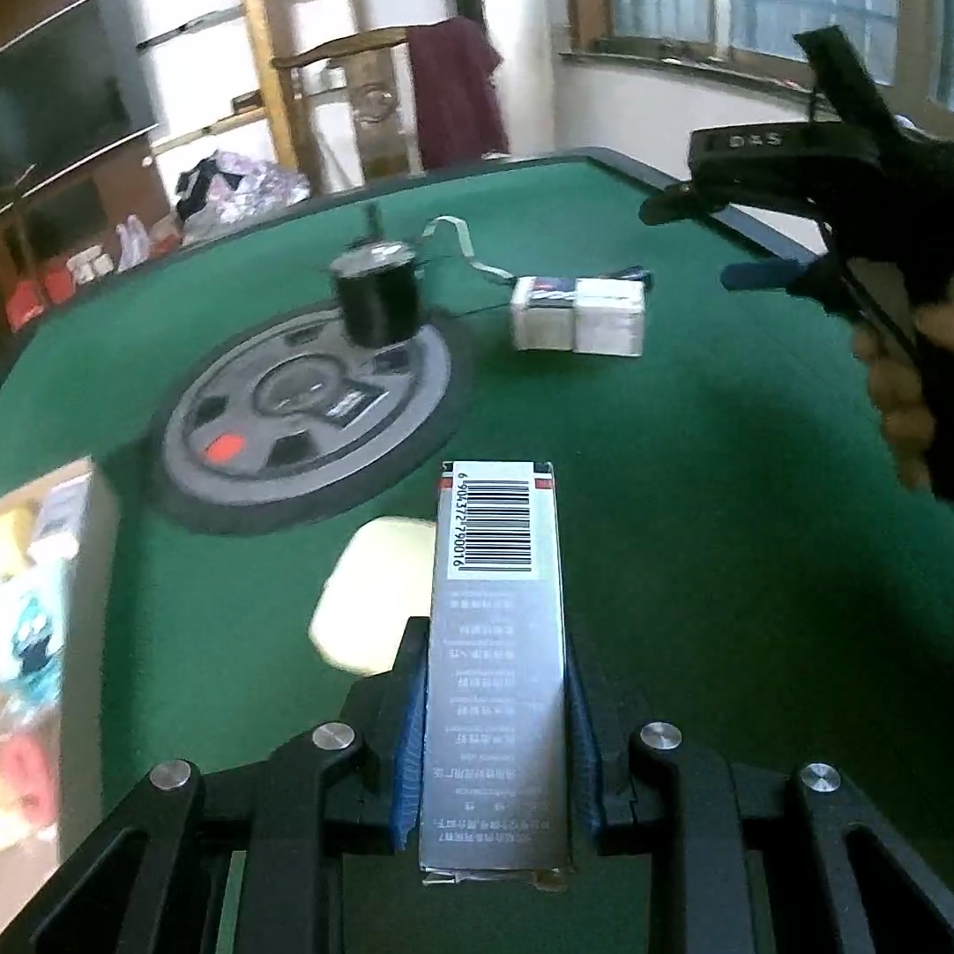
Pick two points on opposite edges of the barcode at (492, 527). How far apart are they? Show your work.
True size ~ 1.7 cm
Edges: (452, 526), (531, 528)
Apparent size = sqrt((531 - 452)**2 + (528 - 526)**2) = 79 px
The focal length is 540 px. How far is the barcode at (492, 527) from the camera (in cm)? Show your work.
Distance = focal length * true size / apparent size = 540 * 1.7 / 79 = 11.6 cm
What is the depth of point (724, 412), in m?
0.27
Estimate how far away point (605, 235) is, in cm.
43.4
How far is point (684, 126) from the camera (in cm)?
119.4
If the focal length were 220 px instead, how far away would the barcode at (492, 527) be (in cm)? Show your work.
Distance = focal length * true size / apparent size = 220 * 1.7 / 79 = 4.7 cm
